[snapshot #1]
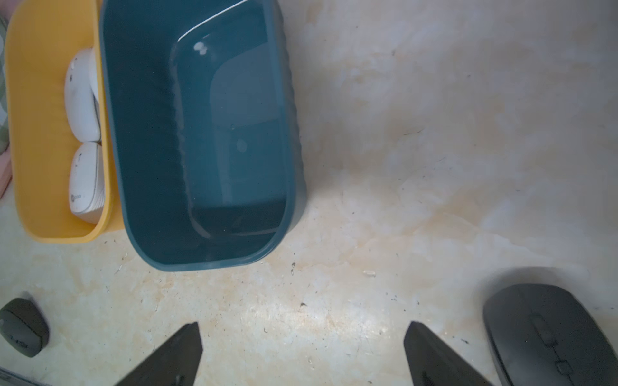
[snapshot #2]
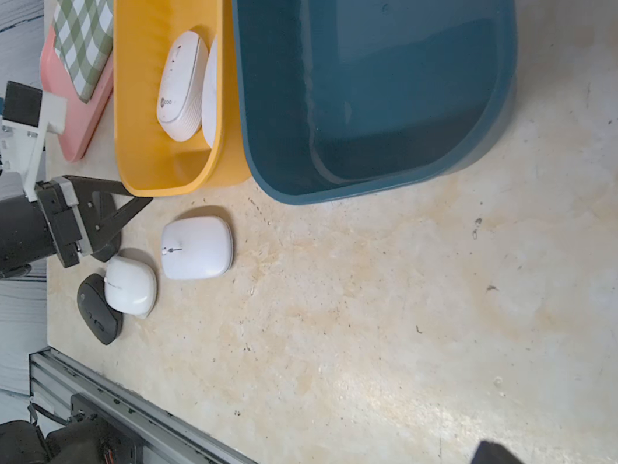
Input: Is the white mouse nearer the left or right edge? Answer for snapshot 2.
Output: left
